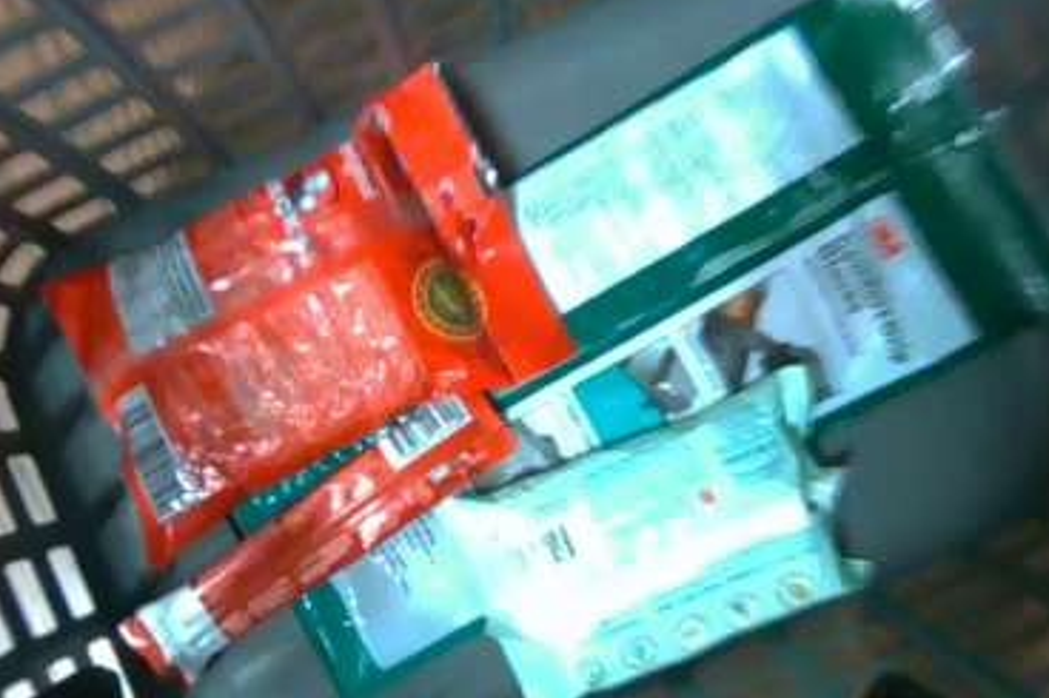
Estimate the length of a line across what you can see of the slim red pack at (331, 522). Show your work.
Real span ~ 15.2 cm
Edges: (144, 657), (491, 409)
Span in pixels = sqrt((491 - 144)**2 + (657 - 409)**2) = 427 px
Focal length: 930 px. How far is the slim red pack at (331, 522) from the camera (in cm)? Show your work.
Depth = focal length * real span / span in pixels = 930 * 15.2 / 427 = 33.1 cm
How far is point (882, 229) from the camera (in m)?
0.325
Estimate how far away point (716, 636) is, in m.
0.313
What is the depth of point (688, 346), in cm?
32.6
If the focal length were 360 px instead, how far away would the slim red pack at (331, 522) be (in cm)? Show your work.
Depth = focal length * real span / span in pixels = 360 * 15.2 / 427 = 12.8 cm
